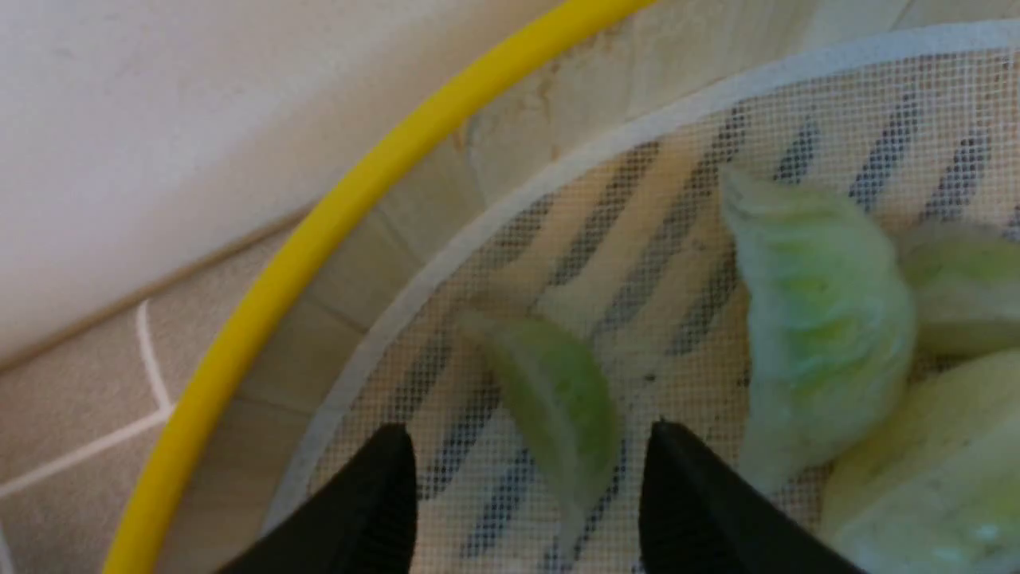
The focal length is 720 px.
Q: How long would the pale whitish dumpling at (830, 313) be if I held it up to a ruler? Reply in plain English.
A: Along its longest axis, the pale whitish dumpling at (830, 313) measures 4.5 centimeters.
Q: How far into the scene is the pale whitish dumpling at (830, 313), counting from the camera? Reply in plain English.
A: From the viewpoint of this photo, the pale whitish dumpling at (830, 313) is 11.0 centimeters away.
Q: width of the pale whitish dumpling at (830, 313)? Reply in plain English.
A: The physical width of the pale whitish dumpling at (830, 313) comes out to 2.6 centimeters.
